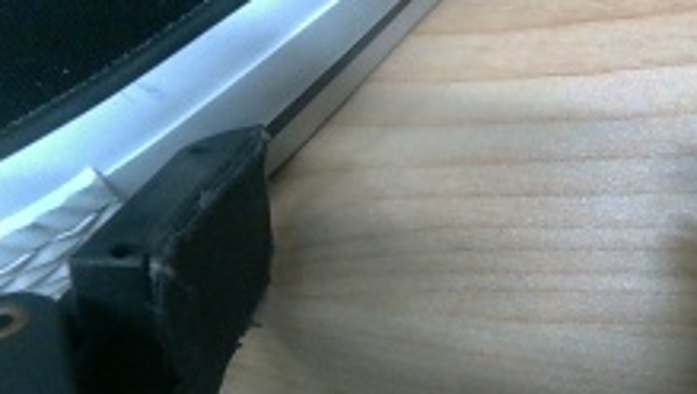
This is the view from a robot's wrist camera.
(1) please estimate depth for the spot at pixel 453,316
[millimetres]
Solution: 106 millimetres
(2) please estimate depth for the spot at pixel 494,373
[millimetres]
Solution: 102 millimetres
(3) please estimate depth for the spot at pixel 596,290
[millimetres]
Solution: 104 millimetres
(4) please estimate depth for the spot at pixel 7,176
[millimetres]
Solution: 90 millimetres
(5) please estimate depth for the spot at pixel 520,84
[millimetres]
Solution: 119 millimetres
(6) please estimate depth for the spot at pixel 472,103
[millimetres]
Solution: 119 millimetres
